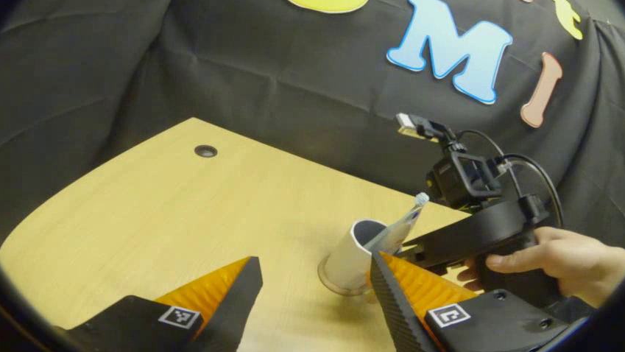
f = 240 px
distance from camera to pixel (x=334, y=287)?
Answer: 14.2 in
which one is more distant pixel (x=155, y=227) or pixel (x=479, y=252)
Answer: Pixel (x=155, y=227)
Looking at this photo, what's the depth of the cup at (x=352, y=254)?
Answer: 12.7 in
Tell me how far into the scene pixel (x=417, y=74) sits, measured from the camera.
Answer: 26.4 in
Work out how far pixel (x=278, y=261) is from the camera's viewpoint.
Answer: 15.2 in
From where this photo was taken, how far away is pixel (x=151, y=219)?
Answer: 13.6 in
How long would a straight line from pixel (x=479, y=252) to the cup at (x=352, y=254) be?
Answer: 7.4 in
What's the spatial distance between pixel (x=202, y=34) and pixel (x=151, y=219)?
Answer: 29.9 in
